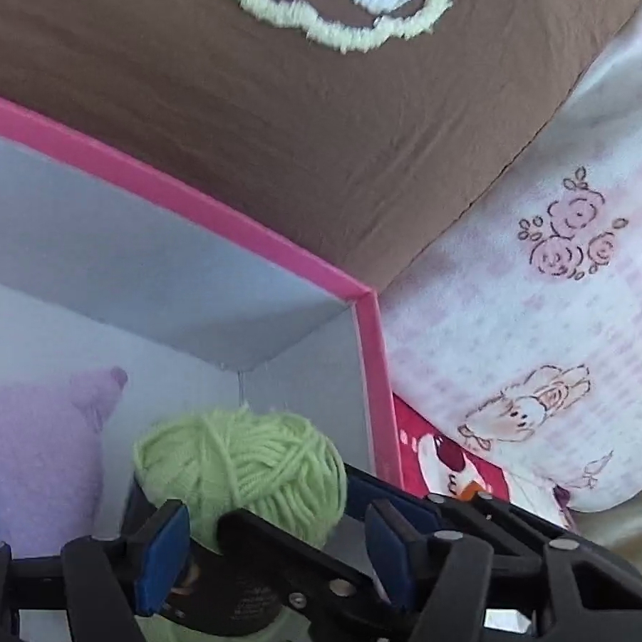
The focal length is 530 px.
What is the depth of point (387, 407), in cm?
22.8
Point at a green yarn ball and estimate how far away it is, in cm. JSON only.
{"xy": [224, 460], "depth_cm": 16.2}
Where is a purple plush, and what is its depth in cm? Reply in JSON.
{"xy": [21, 451], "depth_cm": 18.4}
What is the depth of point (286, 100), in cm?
19.5
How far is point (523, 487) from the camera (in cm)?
54.4
